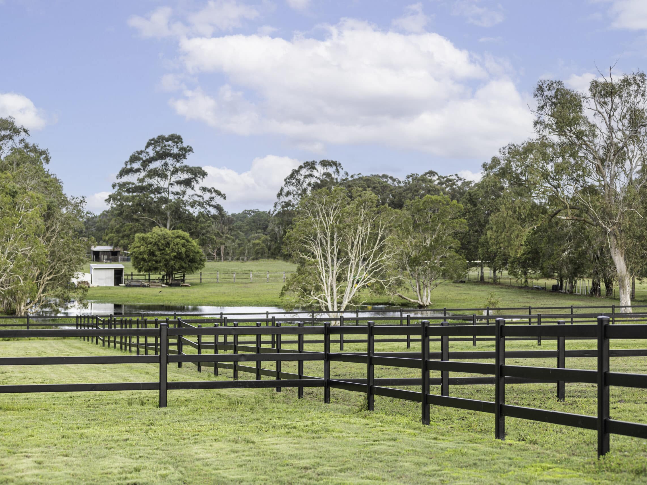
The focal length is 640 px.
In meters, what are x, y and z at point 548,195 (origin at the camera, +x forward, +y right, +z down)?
(44.99, 15.67, -3.28)

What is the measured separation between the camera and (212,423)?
26.9 ft

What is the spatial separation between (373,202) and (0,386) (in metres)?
30.0

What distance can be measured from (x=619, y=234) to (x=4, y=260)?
1537 inches

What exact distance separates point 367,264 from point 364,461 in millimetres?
34065

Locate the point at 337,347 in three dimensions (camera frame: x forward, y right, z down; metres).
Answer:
(21.26, 0.46, 3.45)

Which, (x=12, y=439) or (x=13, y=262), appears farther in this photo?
(x=13, y=262)

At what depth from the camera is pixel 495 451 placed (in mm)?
6520

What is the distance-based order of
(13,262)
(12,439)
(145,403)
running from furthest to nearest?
(13,262) > (145,403) > (12,439)

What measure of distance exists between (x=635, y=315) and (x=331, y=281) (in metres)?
20.3

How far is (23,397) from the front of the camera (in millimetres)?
10766

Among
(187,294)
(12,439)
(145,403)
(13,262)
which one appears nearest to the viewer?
(12,439)

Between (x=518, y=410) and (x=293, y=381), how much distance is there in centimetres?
393

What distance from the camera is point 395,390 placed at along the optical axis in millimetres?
8572

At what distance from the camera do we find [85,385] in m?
8.95

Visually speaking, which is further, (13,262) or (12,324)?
(13,262)

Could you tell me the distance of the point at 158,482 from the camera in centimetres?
544

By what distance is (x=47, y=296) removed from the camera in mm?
47157

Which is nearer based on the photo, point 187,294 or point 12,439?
point 12,439

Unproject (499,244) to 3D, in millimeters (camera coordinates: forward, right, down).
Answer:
(49314, 13394, 153)

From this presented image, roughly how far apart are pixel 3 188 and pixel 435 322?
89.9 ft

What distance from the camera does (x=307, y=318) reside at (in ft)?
77.1

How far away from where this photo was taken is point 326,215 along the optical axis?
123ft
